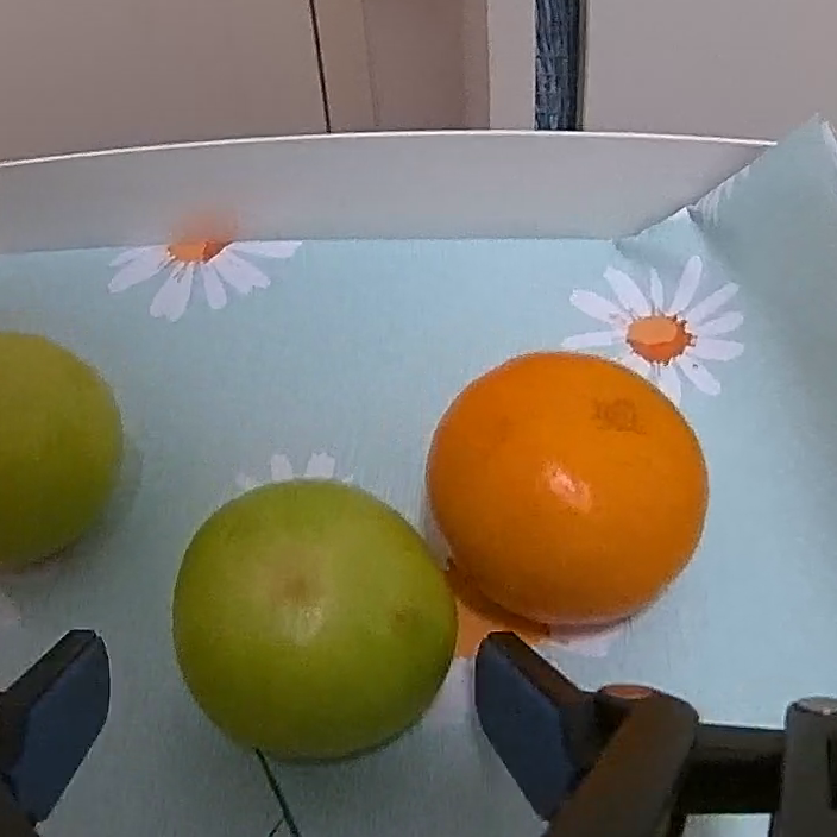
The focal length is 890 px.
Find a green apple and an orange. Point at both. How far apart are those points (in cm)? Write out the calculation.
Green apple: pixel (313, 618), depth ≈ 14.2 cm
Orange: pixel (568, 502), depth ≈ 16.1 cm
Difference across the image ≈ 5.2 cm
Depth difference = 16.1 - 14.2 = 1.9 cm
Distance = √(difference across the image² + depth difference²) = √(5.2² + 1.9²) = 5.5 cm
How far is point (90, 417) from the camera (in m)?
0.196
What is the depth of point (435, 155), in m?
0.258
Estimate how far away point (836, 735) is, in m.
0.078
